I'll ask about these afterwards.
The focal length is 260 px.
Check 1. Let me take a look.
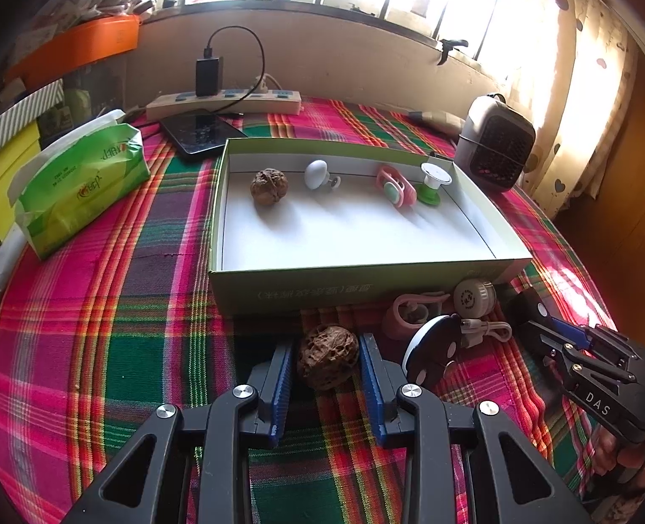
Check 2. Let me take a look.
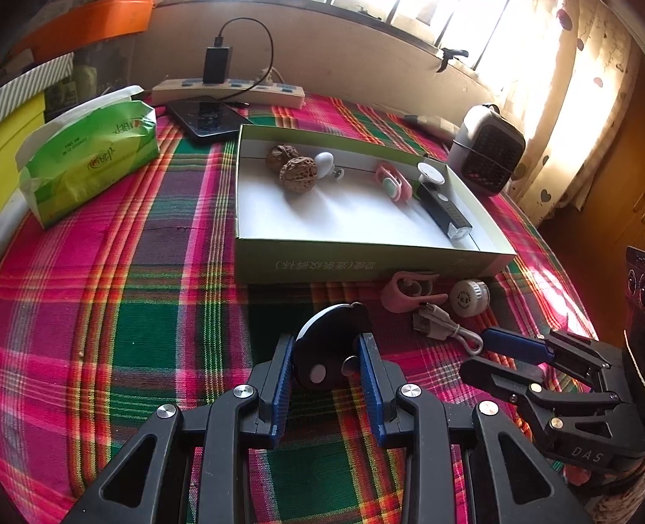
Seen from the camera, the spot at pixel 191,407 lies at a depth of 9.2 cm.
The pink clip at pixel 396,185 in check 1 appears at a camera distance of 21.8 cm.
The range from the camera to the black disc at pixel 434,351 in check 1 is 11.4 cm.
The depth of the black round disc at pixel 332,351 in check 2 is 10.7 cm.
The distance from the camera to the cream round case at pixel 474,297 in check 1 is 14.4 cm.
